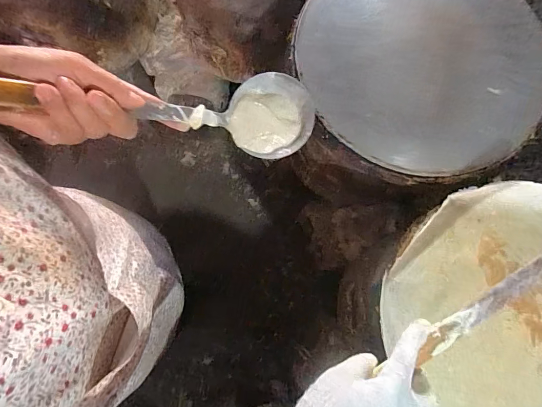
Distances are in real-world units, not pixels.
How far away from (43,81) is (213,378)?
124.9 centimetres

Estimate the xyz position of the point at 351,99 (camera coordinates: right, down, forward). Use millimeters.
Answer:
(122, -160, 579)

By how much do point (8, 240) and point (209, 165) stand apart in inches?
49.69

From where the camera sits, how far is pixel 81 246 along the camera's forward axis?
0.993ft

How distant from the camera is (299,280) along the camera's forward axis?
1.387 m

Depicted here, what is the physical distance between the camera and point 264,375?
131.1 cm

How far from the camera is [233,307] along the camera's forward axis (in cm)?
140.7

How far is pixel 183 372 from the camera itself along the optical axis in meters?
1.325

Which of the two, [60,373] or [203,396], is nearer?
[60,373]

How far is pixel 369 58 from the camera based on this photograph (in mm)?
591

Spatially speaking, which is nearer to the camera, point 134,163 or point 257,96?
point 257,96

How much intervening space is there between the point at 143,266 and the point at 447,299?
1.365 ft

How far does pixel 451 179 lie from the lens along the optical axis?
572 millimetres

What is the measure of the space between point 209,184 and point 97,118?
1.192m

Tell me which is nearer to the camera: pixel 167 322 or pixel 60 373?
pixel 60 373

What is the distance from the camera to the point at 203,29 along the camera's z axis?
846 mm

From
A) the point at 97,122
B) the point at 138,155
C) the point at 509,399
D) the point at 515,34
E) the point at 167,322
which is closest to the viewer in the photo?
the point at 97,122

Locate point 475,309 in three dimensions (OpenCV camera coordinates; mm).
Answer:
(218, 113, 415)

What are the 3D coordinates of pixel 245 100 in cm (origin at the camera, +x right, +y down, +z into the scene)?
(-3.0, -11.9, 42.7)

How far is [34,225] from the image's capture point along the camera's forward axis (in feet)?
0.883

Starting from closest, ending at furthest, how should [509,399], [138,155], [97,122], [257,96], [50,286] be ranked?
1. [50,286]
2. [97,122]
3. [257,96]
4. [509,399]
5. [138,155]

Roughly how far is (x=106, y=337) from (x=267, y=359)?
3.100 feet

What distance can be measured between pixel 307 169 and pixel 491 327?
1.559 ft
